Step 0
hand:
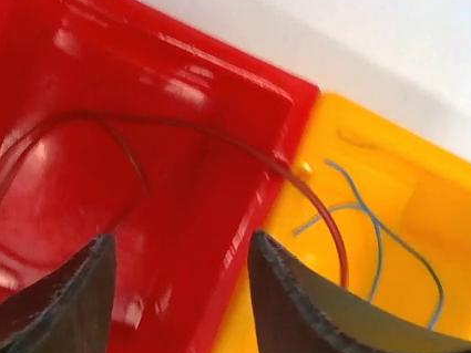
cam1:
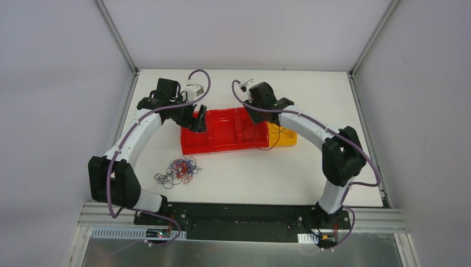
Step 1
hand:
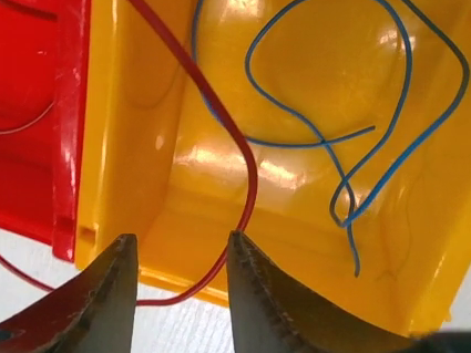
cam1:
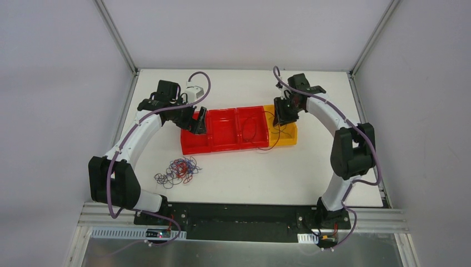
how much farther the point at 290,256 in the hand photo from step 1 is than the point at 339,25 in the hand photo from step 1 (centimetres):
3.5
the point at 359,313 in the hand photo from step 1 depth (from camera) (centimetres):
19.4
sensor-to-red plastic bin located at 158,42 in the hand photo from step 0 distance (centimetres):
16.8
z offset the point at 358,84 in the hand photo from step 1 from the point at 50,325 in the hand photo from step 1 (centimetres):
12.4
